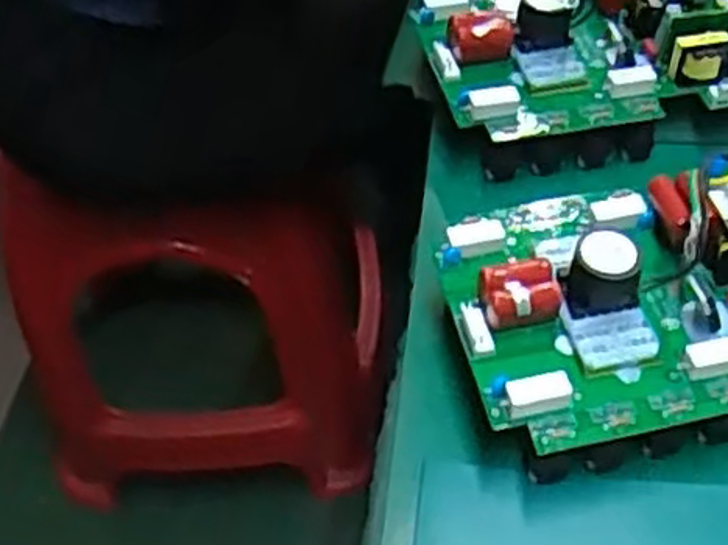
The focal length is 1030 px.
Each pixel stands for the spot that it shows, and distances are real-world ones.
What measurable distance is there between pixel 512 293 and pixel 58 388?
81.2 centimetres

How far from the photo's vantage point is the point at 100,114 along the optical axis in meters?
0.87

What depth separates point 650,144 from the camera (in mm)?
480

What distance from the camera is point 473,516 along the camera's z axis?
36.5cm

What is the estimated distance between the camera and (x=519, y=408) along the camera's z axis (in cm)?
35.6

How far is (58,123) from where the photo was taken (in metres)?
0.89

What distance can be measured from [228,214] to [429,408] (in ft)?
1.78

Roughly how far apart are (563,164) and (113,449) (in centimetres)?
78.3

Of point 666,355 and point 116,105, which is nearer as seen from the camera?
point 666,355

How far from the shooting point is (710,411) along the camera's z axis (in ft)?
1.18

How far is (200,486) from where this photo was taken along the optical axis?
1.17 metres

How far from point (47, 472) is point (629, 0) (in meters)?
0.93

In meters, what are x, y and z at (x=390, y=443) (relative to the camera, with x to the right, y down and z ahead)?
(0.010, 0.064, 0.386)

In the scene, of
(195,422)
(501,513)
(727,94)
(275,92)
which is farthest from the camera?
(195,422)

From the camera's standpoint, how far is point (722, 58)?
480mm

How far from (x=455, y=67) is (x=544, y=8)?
5.1 cm

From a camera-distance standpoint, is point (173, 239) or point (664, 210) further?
point (173, 239)

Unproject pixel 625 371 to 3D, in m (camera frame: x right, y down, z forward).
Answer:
(0.095, 0.036, 0.369)

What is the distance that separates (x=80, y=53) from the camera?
0.81 m

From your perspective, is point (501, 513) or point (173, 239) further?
point (173, 239)

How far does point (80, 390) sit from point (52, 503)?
18.5 centimetres

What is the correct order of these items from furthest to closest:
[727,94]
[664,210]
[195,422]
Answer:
[195,422] > [727,94] > [664,210]

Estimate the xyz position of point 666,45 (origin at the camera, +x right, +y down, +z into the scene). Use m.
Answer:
(0.146, -0.110, 0.490)
